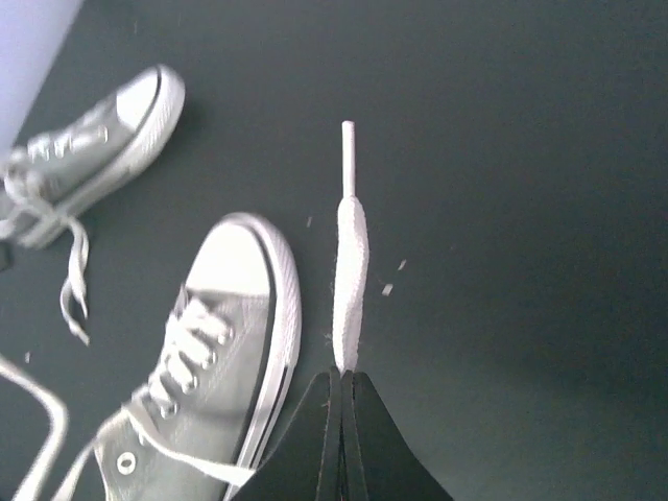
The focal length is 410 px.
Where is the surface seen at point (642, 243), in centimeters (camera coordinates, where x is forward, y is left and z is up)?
(19.8, -15.3, 0.4)

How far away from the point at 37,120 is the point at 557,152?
65.1cm

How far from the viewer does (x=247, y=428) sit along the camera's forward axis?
23.1 cm

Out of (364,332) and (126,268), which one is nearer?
(364,332)

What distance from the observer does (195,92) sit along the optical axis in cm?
41.4

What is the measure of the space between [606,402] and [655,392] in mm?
19

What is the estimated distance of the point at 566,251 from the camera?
21.2cm

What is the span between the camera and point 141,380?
0.317 m

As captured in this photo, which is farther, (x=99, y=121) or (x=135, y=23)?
(x=135, y=23)

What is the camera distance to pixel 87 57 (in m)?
0.563

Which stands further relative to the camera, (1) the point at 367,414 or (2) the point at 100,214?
(2) the point at 100,214

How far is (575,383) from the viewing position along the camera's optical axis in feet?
0.629

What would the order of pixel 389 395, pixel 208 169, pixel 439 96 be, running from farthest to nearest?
pixel 208 169 > pixel 439 96 > pixel 389 395

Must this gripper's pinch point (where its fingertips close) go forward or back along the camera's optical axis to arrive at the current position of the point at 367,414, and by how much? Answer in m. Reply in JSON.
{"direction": "back", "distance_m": 0.024}

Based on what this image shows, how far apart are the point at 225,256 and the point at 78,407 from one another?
0.206m

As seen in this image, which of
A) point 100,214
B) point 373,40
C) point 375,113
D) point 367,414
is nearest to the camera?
point 367,414

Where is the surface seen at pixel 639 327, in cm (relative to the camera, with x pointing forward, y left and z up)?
(18.8, -14.4, -3.5)

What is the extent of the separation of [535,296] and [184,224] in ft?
0.912

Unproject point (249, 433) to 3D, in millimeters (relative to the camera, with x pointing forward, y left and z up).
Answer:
(232, 46, -104)

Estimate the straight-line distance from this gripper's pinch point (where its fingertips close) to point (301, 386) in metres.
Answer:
0.168

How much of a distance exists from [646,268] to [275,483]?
0.213 meters

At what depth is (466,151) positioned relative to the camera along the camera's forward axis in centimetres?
25.7

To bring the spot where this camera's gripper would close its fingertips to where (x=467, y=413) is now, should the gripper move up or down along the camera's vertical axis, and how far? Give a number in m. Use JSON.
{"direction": "down", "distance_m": 0.050}

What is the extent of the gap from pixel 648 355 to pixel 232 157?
31.4cm

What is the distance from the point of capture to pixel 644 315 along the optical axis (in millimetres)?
188

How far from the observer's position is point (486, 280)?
226mm

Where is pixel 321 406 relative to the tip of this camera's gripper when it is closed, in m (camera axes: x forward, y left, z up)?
(-0.018, 0.004, 0.004)
